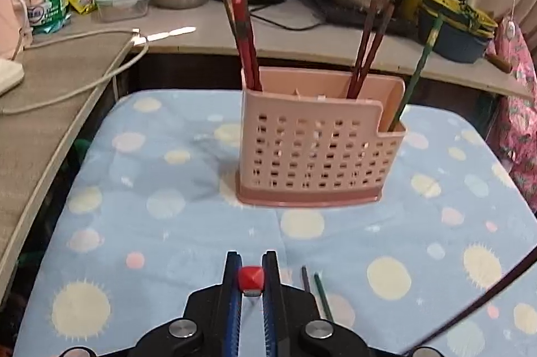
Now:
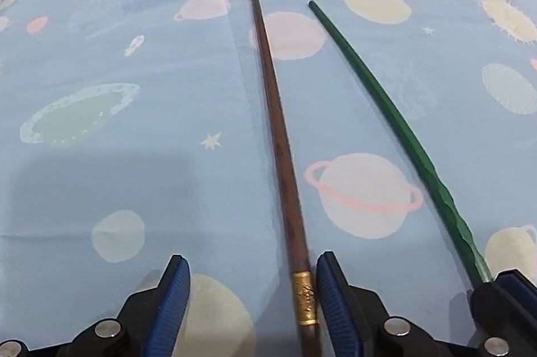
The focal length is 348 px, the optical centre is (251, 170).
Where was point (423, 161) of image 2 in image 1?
out of view
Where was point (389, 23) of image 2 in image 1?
[395, 299]
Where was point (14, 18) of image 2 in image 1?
[104, 235]
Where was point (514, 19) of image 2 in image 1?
[485, 265]
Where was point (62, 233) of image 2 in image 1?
out of view
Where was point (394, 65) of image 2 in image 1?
[393, 338]
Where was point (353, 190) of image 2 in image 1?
out of view
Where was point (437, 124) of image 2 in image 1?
out of view
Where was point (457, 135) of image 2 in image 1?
out of view
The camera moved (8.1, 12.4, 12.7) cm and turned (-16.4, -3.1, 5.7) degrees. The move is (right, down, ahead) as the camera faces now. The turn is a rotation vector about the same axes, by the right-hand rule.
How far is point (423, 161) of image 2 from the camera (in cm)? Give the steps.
Same point in image 1: out of view, so can't triangulate
Depth by eye ≈ 15.1 cm
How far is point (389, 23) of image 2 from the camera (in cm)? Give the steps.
Same point in image 1: (395, 299)
Lens distortion: too large to triangulate
Depth by eye ≈ 21.0 cm
